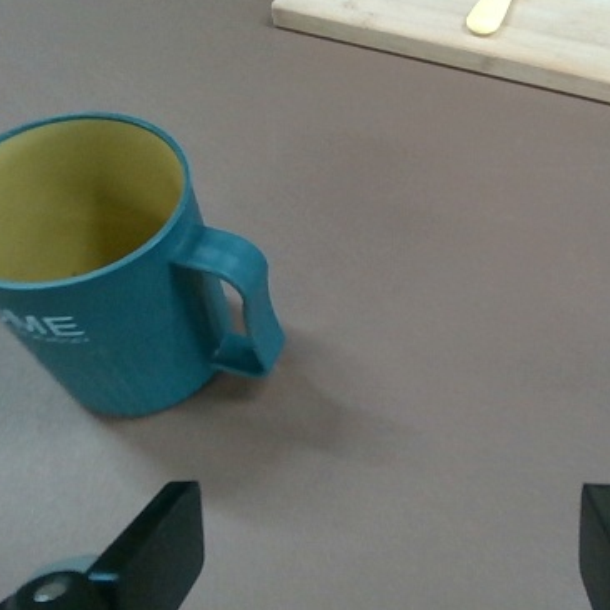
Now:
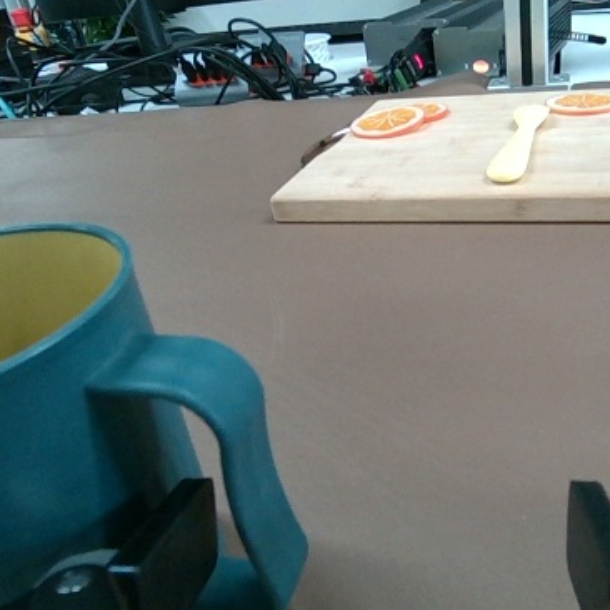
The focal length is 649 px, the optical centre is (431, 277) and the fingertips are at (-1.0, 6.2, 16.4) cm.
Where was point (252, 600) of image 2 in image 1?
[249, 361]
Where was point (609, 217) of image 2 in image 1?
[557, 87]
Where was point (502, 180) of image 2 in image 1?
[478, 32]
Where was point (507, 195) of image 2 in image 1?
[478, 50]
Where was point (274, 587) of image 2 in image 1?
[262, 357]
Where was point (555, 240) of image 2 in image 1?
[508, 102]
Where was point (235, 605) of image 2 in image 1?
[238, 363]
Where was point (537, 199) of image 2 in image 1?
[502, 59]
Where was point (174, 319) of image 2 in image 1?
[181, 121]
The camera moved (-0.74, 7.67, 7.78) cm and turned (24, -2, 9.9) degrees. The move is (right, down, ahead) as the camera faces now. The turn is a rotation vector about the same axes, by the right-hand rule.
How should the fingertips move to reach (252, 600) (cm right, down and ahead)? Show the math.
Same point in image 1: (249, 361)
Lens distortion: small
With the camera's turn undone = (249, 361) rotated by (-24, 2, -9.9) degrees = (290, 705)
Parallax in y = 705 - 600 = 105 px
Pixels from centre = 705 - 277 = 428 px
Depth = (focal length * move down - pixels from centre * move ahead) / parallax = (649 * 7.67 - 428 * 7.78) / 105 = (4977.83 - 3329.84) / 105 = 1647.99 / 105 = 15.7 cm
Right of the camera = (x - centre x) * depth / focal length = (252 - 431) * 15.7 / 649 = -4.3 cm
Down from the camera = (y - centre y) * depth / focal length = (600 - 277) * 15.7 / 649 = 7.8 cm
Offset = (right, down, depth) - fingertips = (-4.3, 7.8, 15.7) - (-1.0, 6.2, 16.4) = (-3.3, 1.6, -0.7) cm
Between the fingers? maybe
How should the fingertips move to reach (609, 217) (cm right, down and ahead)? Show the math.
Same point in image 1: (557, 87)
Lens distortion: small
With the camera's turn undone = (557, 87) rotated by (-24, 2, -9.9) degrees = (565, 343)
Parallax in y = 343 - 217 = 126 px
Pixels from centre = 343 - 277 = 66 px
Depth = (focal length * move down - pixels from centre * move ahead) / parallax = (649 * 7.67 - 66 * 7.78) / 126 = (4977.83 - 513.48) / 126 = 4464.35 / 126 = 35.4 cm
Right of the camera = (x - centre x) * depth / focal length = (609 - 431) * 35.4 / 649 = 9.7 cm
Down from the camera = (y - centre y) * depth / focal length = (217 - 277) * 35.4 / 649 = -3.3 cm
Offset = (right, down, depth) - fingertips = (9.7, -3.3, 35.4) - (-1.0, 6.2, 16.4) = (10.7, -9.5, 19.0) cm
Between the fingers? no
